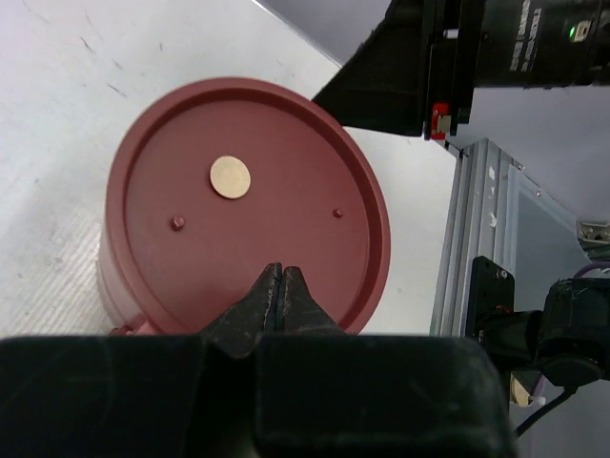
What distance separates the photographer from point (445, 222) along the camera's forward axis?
1.520 feet

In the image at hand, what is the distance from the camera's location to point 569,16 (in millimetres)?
169

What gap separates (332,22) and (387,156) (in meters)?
0.175

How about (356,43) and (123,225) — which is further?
(356,43)

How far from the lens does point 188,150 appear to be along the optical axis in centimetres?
18.0

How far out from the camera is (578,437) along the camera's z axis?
471 millimetres

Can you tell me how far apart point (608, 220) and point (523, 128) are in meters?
0.258

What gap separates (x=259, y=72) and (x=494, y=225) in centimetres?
37.0

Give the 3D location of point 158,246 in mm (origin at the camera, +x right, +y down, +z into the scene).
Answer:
(-59, 6, 158)

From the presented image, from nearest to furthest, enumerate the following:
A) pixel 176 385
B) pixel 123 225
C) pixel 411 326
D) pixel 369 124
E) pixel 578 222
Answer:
pixel 176 385
pixel 123 225
pixel 369 124
pixel 411 326
pixel 578 222

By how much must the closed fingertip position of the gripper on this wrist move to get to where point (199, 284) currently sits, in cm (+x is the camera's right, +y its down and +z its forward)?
(-3.8, 0.6, 1.4)

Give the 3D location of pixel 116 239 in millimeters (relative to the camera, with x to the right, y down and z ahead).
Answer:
(-70, 3, 144)

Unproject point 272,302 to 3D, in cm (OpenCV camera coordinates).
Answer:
(-0.7, 1.9, 10.3)

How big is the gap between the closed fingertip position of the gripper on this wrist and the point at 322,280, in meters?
0.054

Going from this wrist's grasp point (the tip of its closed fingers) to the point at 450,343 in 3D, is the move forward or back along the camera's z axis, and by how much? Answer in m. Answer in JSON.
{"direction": "back", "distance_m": 0.115}

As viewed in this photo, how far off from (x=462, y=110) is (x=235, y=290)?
0.151 m

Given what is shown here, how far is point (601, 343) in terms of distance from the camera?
310 millimetres

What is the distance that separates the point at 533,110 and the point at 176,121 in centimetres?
49.2

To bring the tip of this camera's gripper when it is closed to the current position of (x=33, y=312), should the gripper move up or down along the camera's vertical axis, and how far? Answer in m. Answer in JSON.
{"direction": "down", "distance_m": 0.035}

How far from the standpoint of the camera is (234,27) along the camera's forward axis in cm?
38.9

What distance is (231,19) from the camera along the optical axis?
389 millimetres

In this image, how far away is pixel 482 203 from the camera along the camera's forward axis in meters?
0.516

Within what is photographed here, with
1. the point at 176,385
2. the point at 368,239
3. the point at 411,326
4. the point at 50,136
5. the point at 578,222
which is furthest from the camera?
the point at 578,222

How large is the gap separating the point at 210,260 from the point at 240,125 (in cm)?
7.5

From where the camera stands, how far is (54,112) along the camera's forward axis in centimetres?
28.0

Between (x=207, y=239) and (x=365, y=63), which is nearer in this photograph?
(x=207, y=239)
